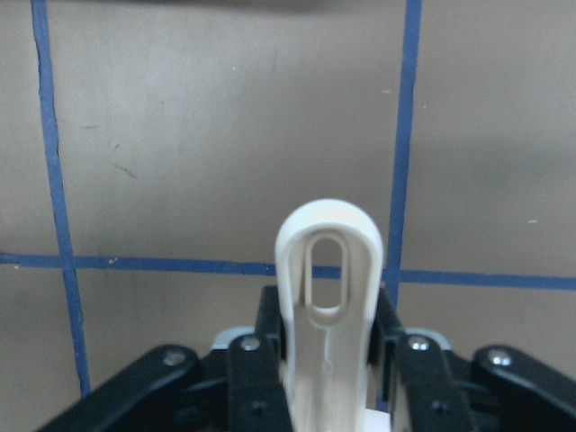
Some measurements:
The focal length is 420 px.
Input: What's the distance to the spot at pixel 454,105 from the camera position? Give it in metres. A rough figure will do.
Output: approximately 0.27 metres
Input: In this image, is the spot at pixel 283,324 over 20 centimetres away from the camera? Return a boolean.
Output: false
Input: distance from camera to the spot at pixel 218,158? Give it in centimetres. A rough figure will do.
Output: approximately 29 centimetres
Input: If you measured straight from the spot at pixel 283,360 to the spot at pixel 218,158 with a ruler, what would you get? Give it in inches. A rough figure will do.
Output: approximately 7 inches
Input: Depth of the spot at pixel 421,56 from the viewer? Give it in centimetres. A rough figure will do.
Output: approximately 26 centimetres
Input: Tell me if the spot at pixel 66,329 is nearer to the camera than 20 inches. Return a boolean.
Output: true
